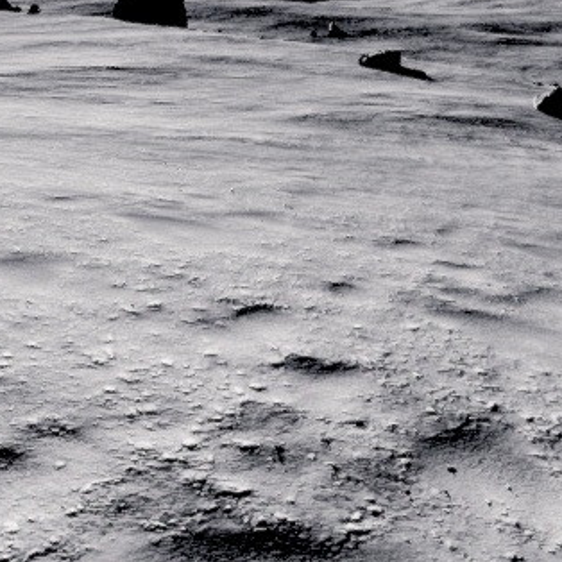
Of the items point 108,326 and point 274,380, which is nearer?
point 274,380

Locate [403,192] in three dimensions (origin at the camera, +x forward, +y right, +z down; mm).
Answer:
(12778, 2597, -1794)

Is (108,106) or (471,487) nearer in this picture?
(471,487)

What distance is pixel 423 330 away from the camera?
5.33m

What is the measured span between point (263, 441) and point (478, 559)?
128 cm

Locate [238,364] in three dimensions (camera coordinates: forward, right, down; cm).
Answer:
(407, -30, 61)

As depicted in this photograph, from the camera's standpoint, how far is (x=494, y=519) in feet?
9.42

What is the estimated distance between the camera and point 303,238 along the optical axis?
7.87 m

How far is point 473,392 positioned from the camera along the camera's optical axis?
4.26m

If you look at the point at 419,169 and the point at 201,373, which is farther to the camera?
the point at 419,169

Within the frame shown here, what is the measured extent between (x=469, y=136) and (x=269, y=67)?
21.8 meters

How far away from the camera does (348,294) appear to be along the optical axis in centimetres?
593

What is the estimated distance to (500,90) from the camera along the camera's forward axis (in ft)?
125

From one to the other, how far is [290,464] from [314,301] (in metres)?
2.67

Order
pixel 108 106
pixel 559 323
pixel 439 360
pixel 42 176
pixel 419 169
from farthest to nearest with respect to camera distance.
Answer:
1. pixel 108 106
2. pixel 419 169
3. pixel 42 176
4. pixel 559 323
5. pixel 439 360

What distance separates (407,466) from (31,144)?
13.0 metres

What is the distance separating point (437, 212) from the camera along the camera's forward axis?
11081 millimetres

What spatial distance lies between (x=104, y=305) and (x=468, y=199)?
389 inches

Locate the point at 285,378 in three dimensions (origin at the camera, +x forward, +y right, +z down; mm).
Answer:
(3977, 30, 697)

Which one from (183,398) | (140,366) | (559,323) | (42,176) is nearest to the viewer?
(183,398)

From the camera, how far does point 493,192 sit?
44.8 ft

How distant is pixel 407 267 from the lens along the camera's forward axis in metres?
7.31

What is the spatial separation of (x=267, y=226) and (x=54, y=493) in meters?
6.09
